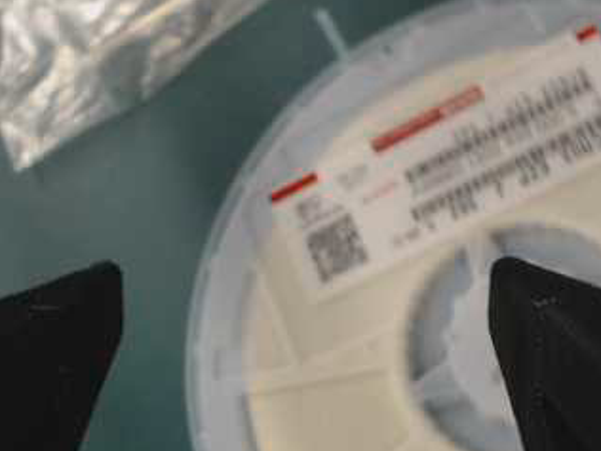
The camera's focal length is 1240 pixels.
point column 337, row 86 camera distance (mm)	324
point column 472, row 301 camera distance (mm)	298
farther from lens, point column 295, row 446 or point column 82, row 419	point column 295, row 446
camera depth of point column 86, row 343 (mm)	144
